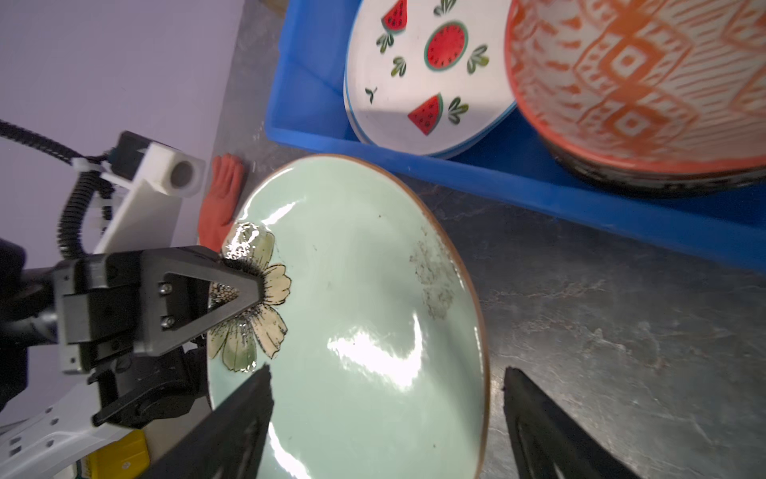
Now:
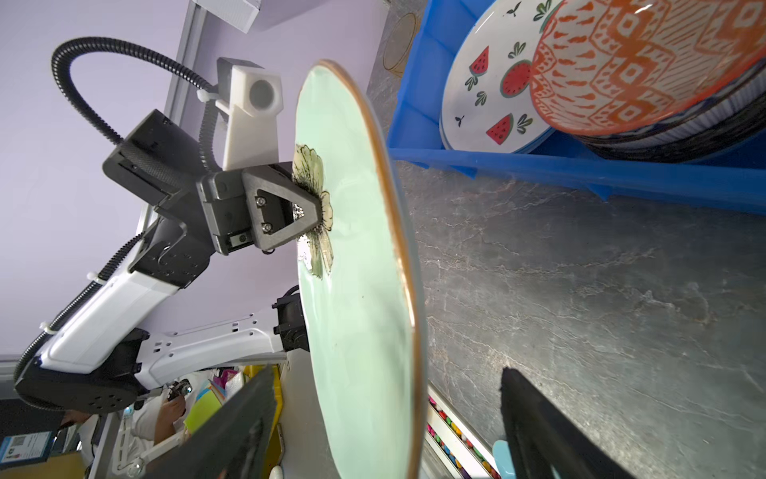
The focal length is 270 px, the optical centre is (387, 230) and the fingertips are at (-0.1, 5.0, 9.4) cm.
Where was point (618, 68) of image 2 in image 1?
[611, 51]
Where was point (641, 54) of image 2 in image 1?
[643, 35]
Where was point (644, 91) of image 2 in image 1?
[648, 92]
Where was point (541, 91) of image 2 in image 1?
[522, 73]
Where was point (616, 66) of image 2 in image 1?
[608, 48]
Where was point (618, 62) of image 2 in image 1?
[610, 42]
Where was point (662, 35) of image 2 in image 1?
[673, 10]
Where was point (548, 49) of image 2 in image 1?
[531, 2]
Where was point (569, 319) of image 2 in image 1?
[512, 359]
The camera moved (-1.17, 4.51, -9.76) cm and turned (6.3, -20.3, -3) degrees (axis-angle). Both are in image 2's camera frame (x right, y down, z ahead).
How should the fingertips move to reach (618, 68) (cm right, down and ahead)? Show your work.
Same point in image 1: (611, 51)
Lens distortion: small
Corrected for the turn = (611, 51) rotated by (-6.3, 20.3, 3) degrees = (832, 33)
Shift in x = 832 - 618 = 214 px
Pixels from centre = 832 - 387 = 445 px
Depth = (focal length * move right - pixels from centre * move ahead) / shift = (270 * (-1.17) - 445 * (-9.76)) / 214 = (-315.9 - (-4343.2)) / 214 = 4027.3 / 214 = 18.8 cm
Right of the camera: about 16.2 cm
Down from the camera: about -10.6 cm
From the fingertips = (right, down, depth) - fingertips = (16.2, -10.6, 18.8) - (-0.1, 5.0, 9.4) = (16.3, -15.6, 9.4) cm
Would the fingertips close on that exact spot? no
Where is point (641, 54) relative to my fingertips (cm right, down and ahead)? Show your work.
Same point in image 1: (643, 35)
Lens distortion: small
Corrected for the turn = (643, 35) rotated by (-6.3, 20.3, 3) degrees = (902, 1)
Shift in x = 902 - 641 = 261 px
Pixels from centre = 902 - 387 = 515 px
Depth = (focal length * move right - pixels from centre * move ahead) / shift = (270 * (-1.17) - 515 * (-9.76)) / 261 = (-315.9 - (-5026.4)) / 261 = 4710.5 / 261 = 18.0 cm
Right of the camera: about 17.0 cm
Down from the camera: about -11.0 cm
From the fingertips = (right, down, depth) - fingertips = (17.0, -11.0, 18.0) - (-0.1, 5.0, 9.4) = (17.1, -16.0, 8.6) cm
Would the fingertips close on that exact spot? no
